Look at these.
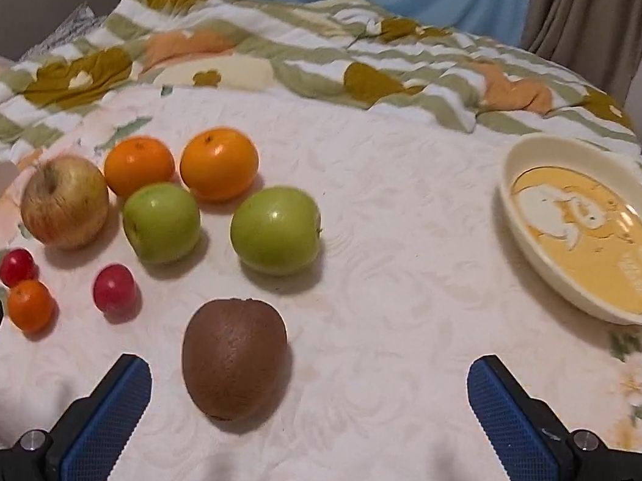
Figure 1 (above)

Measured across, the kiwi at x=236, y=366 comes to 5cm.
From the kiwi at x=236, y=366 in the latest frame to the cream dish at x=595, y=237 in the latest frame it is 29cm.
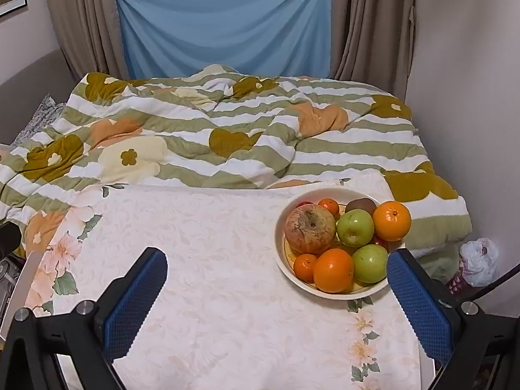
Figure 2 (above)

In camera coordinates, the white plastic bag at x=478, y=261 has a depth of 59cm.
